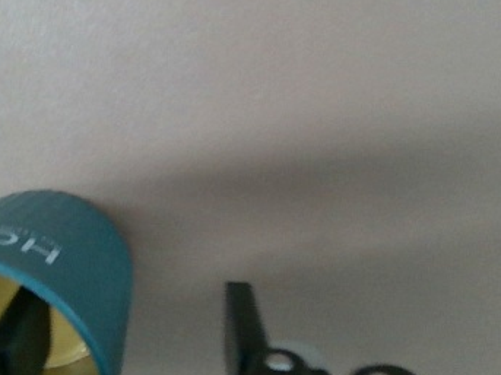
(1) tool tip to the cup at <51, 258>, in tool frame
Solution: 2.4 cm left / 1.9 cm up / 0.7 cm back
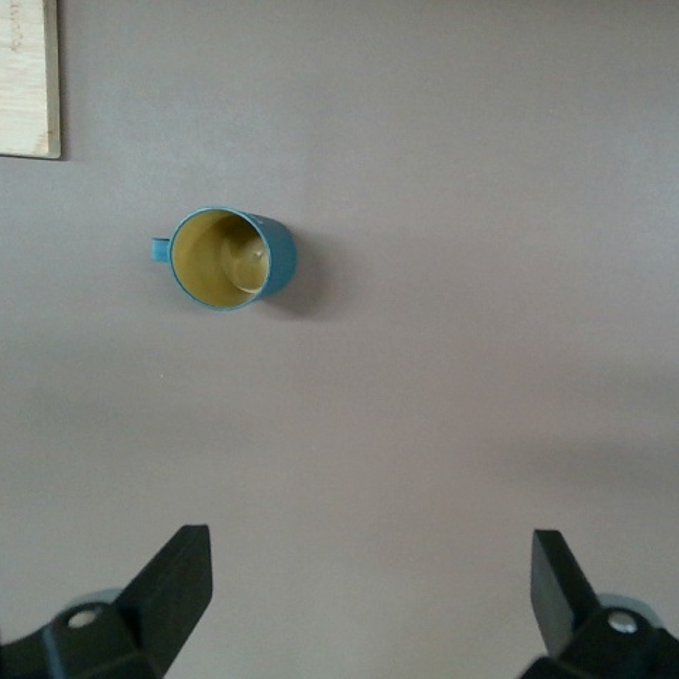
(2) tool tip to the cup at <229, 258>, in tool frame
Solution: 16.0 cm left / 9.7 cm up / 37.3 cm forward
